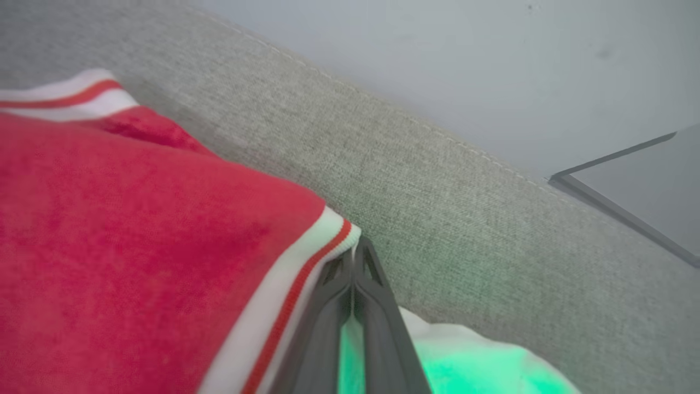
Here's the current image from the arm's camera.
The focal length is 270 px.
### what is distance of the spot at pixel 645,355 to the camera
I'd estimate 12.1 centimetres.

### need distance the spot at pixel 649,349 to the spot at pixel 645,355
0.5 centimetres or so.

### What depth would a depth sensor at the camera report for the spot at pixel 649,349?
Roughly 12.3 centimetres from the viewpoint.

